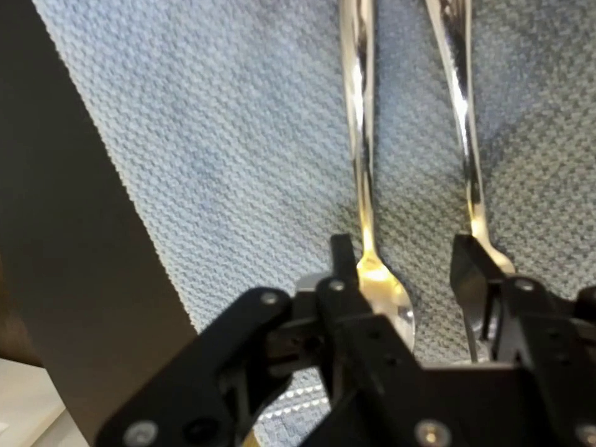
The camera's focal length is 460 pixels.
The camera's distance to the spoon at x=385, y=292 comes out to 201 mm.
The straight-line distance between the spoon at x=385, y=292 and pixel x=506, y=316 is 90 mm.
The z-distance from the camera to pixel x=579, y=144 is 162 mm.
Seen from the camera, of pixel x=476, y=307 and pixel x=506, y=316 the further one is pixel x=476, y=307.
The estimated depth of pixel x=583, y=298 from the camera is 115 mm.
